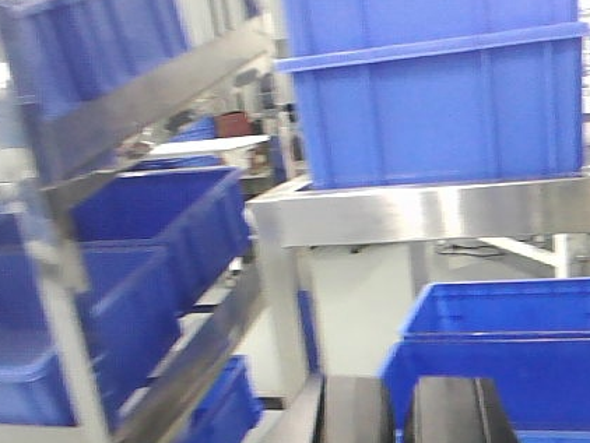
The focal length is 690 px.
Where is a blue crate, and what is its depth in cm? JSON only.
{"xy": [481, 105], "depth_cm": 76.4}
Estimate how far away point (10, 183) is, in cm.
86.5
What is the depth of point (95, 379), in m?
0.940
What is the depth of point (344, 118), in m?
0.798
